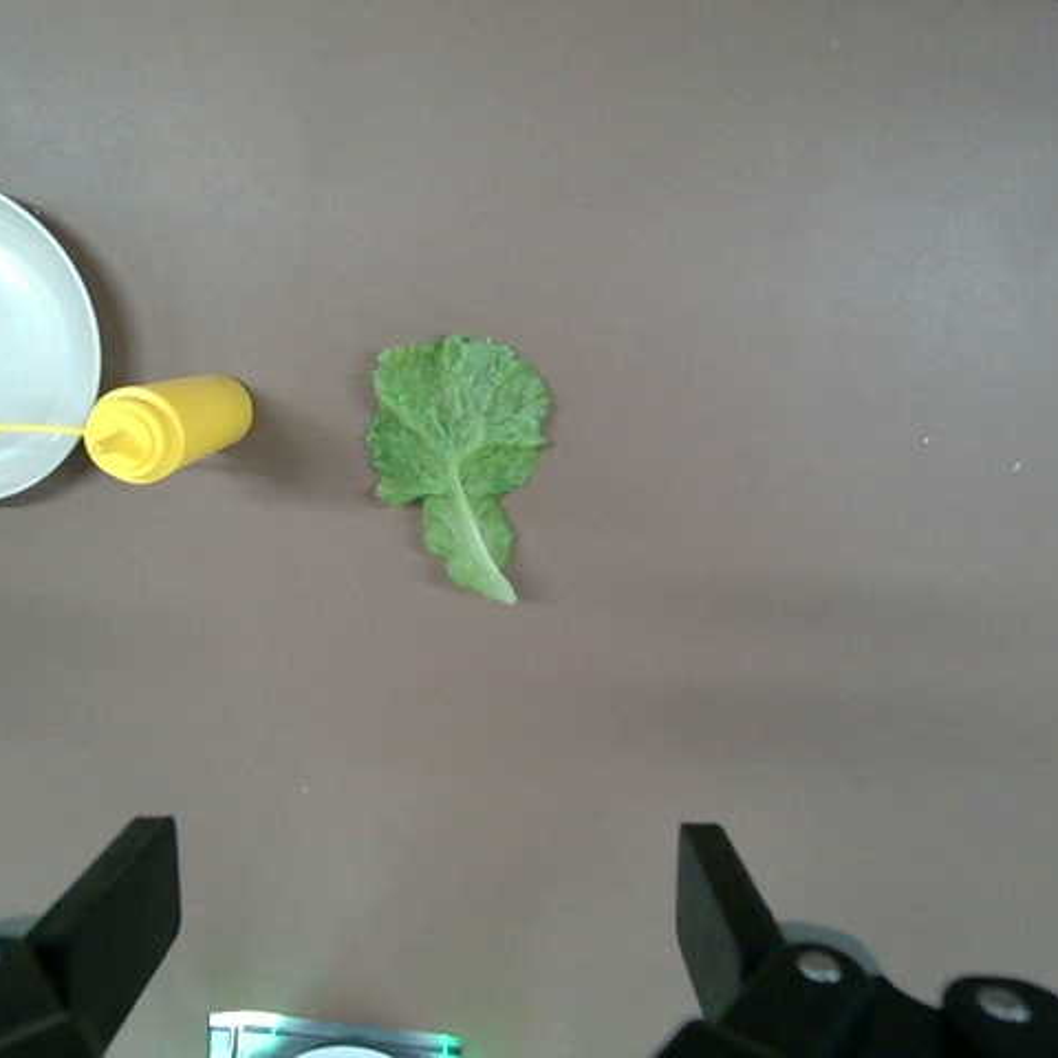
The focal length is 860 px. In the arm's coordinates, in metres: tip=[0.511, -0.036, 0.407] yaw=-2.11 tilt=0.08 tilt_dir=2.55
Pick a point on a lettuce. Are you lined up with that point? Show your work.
Lettuce: pixel (461, 433)
Going straight down, the gripper lands at: (472, 509)
Offset right in the image ≈ -0.006 m
Offset up in the image ≈ 0.049 m
Image right, in the arm's axes = (cos(yaw), sin(yaw)) = (cos(-2.11), sin(-2.11)) = (-0.513, -0.858)
Image up, in the arm's axes = (-sin(yaw), cos(yaw)) = (0.858, -0.513)
Move = offset right × image right + offset up × image up = -0.006 × (-0.513, -0.858) + 0.049 × (0.858, -0.513) = (0.045, -0.020) m
New position = tip + move = (0.511, -0.036) + (0.045, -0.020) = (0.556, -0.056) m
Length of the move = √(0.045² + (-0.020)²) = 0.049 m
Lined up (within 0.02 m)? 0.049 ≥ 0.02, so no
